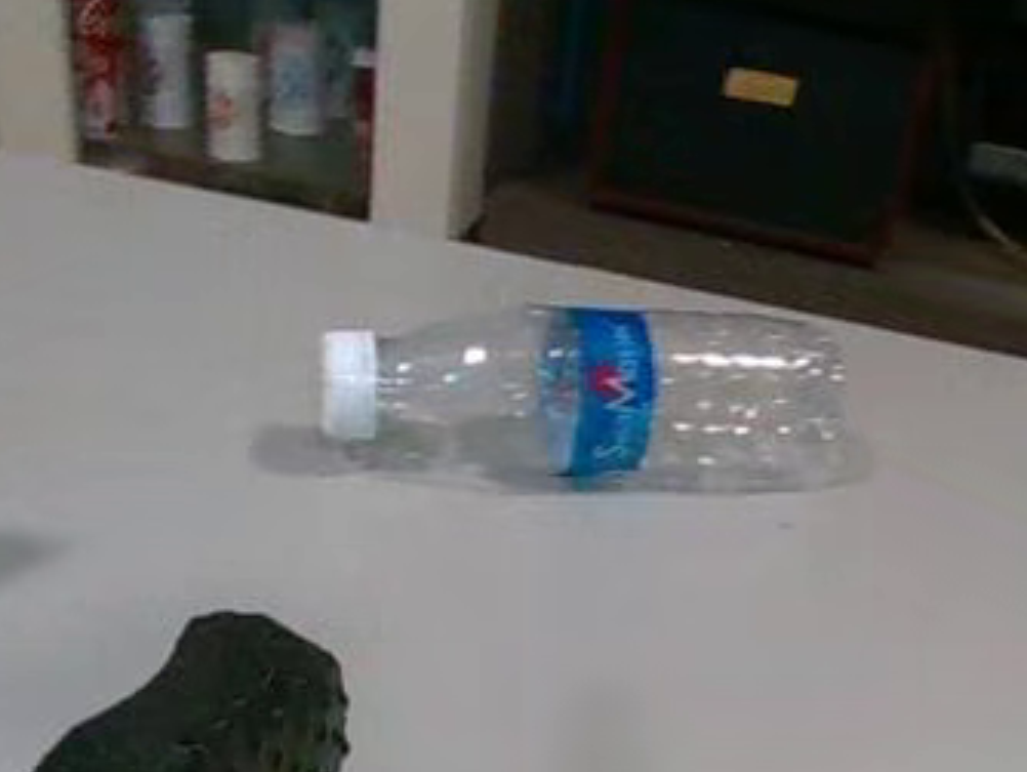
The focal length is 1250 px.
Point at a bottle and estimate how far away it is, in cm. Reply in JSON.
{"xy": [536, 395], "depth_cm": 36.1}
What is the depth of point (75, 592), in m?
0.287
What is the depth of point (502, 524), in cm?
34.3
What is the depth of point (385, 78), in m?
0.911
